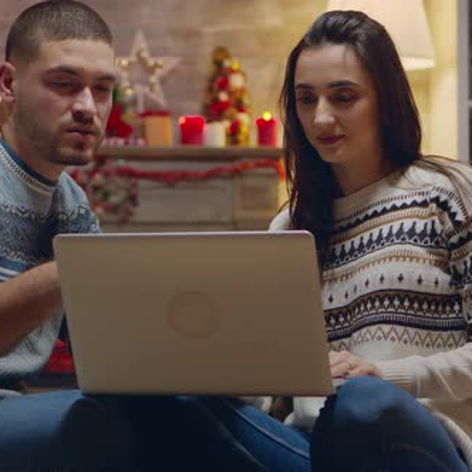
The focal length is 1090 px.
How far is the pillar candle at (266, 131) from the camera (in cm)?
456.6
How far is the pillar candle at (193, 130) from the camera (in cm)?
454.3
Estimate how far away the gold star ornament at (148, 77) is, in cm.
475.0
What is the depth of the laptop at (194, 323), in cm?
130.7
